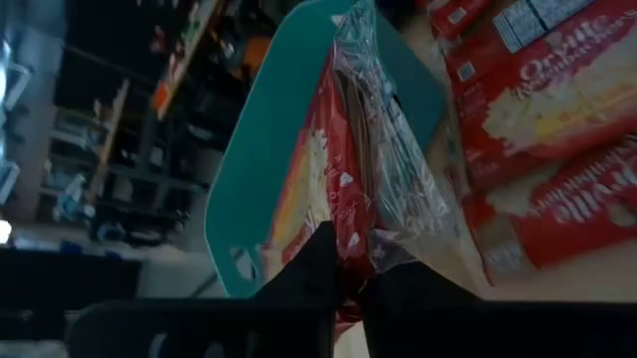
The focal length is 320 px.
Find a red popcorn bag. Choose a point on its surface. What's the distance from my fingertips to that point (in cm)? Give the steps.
Where the fingertips would meet: at (350, 238), depth ≈ 11.0 cm
Red popcorn bag: at (560, 214), depth ≈ 18.7 cm
Ahead = object depth - fingertip depth = 18.7 - 11.0 = 7.7 cm
Right of the fingertips ≈ 13.1 cm
Down from the fingertips ≈ 0.0 cm
Straight-line distance = sqrt(ahead^2 + right^2 + down^2) = sqrt(7.7^2 + 13.1^2 + 0.0^2) = 15.2 cm
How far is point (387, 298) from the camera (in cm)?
6.7
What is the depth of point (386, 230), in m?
0.078
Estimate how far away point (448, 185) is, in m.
0.266
